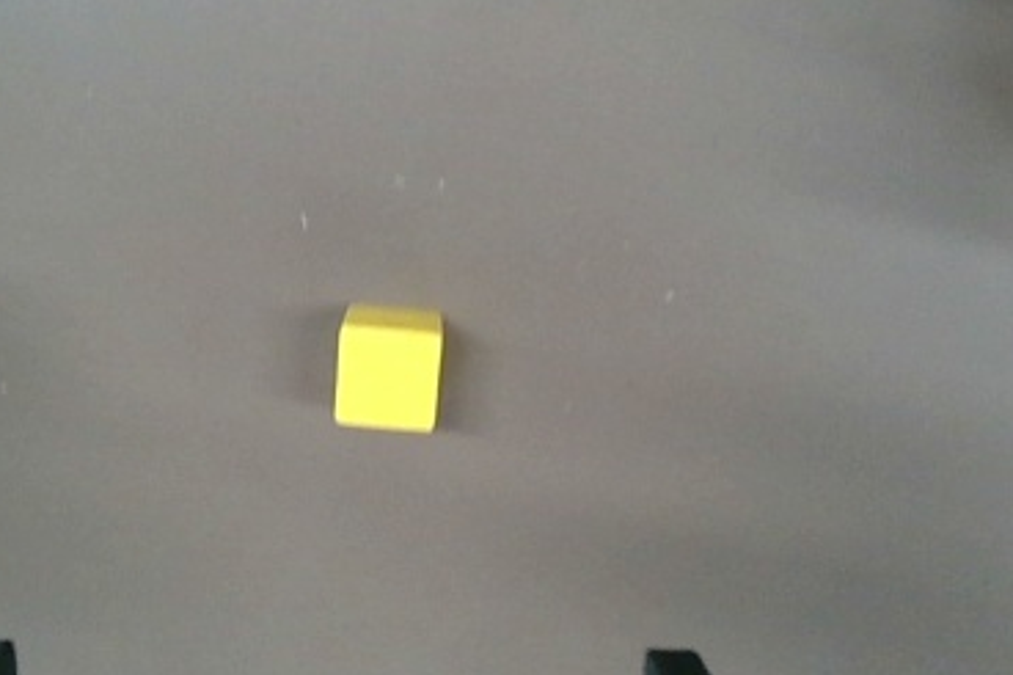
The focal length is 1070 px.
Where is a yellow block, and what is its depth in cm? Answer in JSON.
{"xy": [389, 345], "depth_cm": 52.1}
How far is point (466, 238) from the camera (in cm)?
55.3
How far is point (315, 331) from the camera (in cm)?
56.9
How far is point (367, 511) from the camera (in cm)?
58.8
